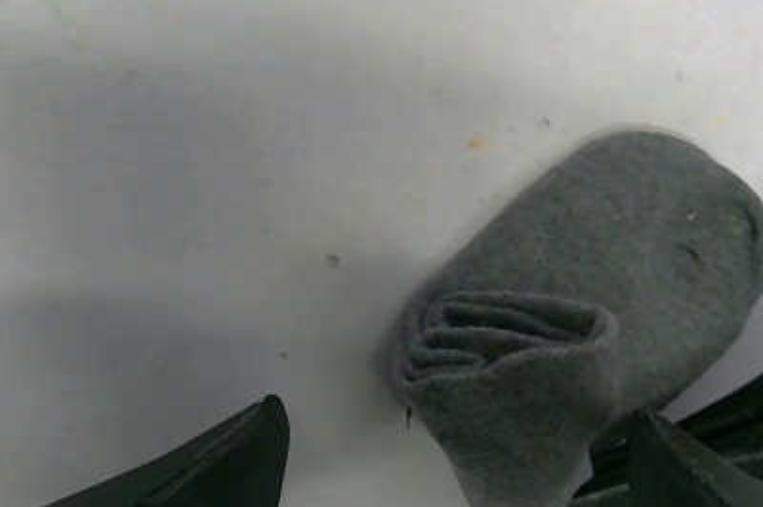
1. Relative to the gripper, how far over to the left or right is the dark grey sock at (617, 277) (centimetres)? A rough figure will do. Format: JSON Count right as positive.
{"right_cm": 4}
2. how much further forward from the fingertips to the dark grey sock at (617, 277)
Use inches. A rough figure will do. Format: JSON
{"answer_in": 2}
